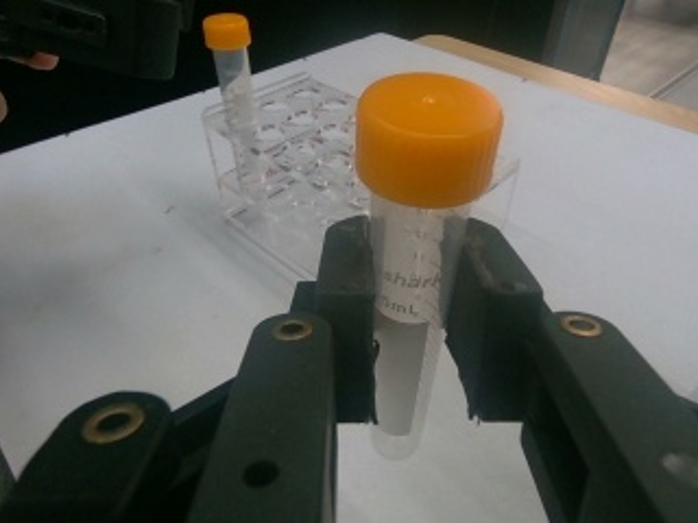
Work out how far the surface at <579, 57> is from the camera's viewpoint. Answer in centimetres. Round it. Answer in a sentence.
It's roughly 166 centimeters from the lens.

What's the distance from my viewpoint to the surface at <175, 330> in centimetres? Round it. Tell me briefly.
25 centimeters.

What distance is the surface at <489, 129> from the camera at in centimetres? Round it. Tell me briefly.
7 centimeters.

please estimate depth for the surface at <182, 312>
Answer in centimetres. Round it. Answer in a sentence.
It's roughly 26 centimeters from the lens.

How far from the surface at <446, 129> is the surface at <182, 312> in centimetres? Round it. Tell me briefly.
About 22 centimeters, straight-line.

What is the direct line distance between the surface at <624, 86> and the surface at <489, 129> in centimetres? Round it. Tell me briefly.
Close to 261 centimeters.

